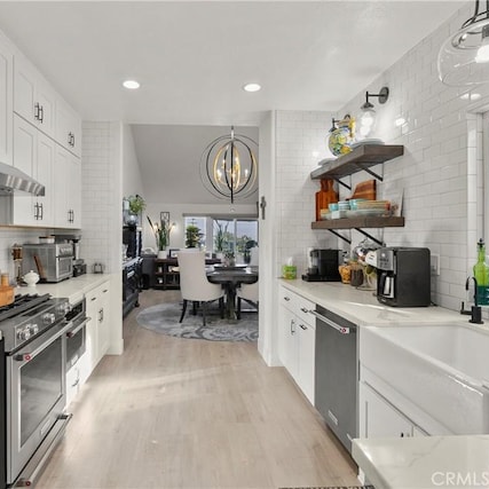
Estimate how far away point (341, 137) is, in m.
3.098
